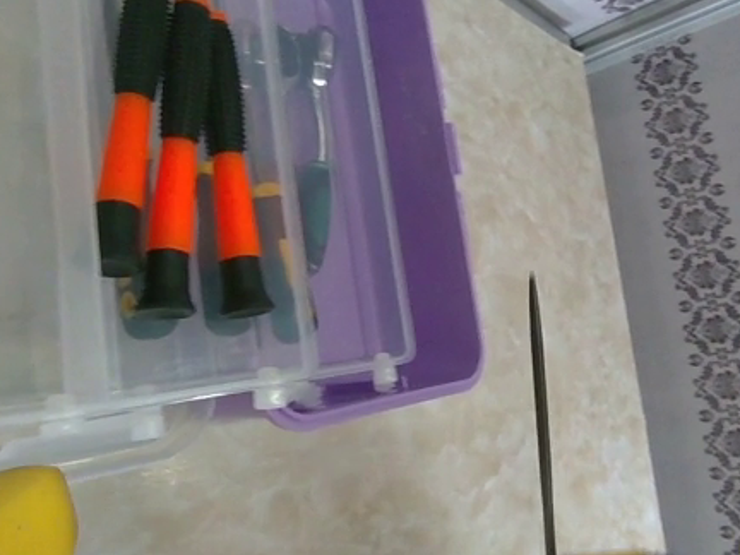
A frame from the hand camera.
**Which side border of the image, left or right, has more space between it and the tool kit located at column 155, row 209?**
Right.

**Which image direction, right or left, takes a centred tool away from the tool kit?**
Right.

